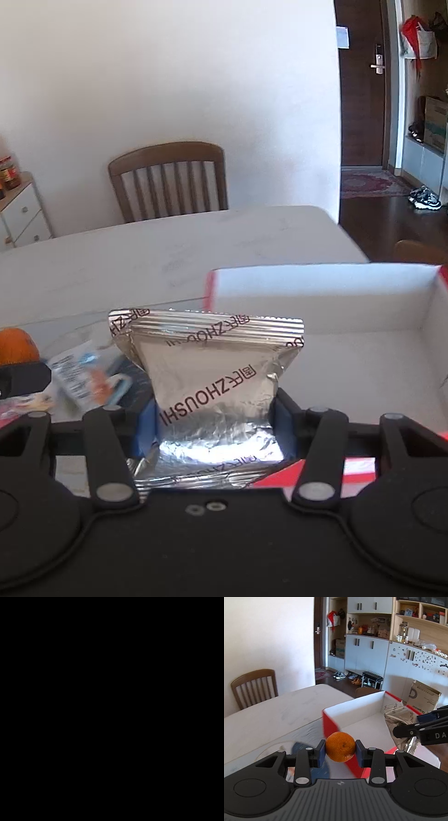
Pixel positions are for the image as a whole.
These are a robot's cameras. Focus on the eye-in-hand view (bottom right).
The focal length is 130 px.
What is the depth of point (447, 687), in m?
1.21
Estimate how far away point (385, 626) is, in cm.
171.0
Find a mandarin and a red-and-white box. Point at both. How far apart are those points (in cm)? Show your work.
Mandarin: pixel (340, 746), depth ≈ 12.3 cm
Red-and-white box: pixel (356, 707), depth ≈ 42.3 cm
Gap in the image plane ≈ 6.8 cm
Depth gap = 42.3 − 12.3 = 30.0 cm
Distance = √(gap in the image plane² + depth gap²) = √(6.8² + 30.0²) = 30.8 cm
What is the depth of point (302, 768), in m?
0.07
